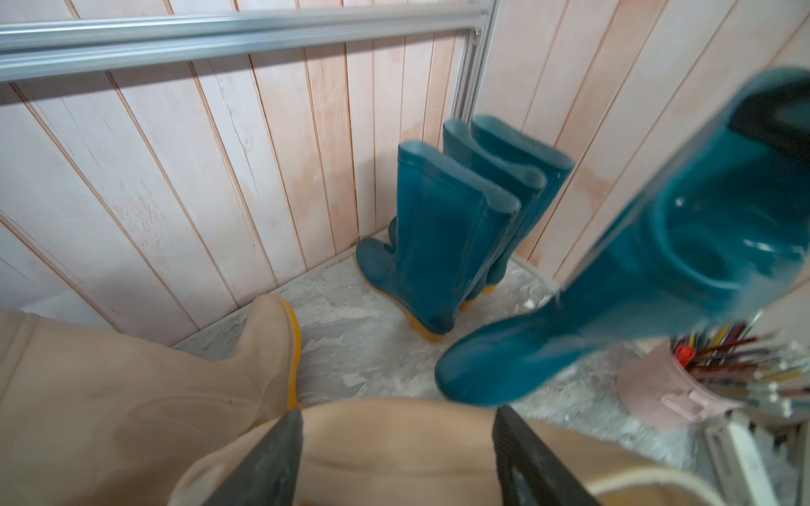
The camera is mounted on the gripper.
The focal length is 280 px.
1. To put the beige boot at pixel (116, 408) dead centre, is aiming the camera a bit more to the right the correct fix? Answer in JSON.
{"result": "no"}
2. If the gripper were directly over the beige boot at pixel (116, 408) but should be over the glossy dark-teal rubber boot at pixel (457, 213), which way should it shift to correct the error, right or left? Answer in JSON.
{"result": "right"}
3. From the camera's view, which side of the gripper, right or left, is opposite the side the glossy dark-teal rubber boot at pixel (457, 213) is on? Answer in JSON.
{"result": "left"}
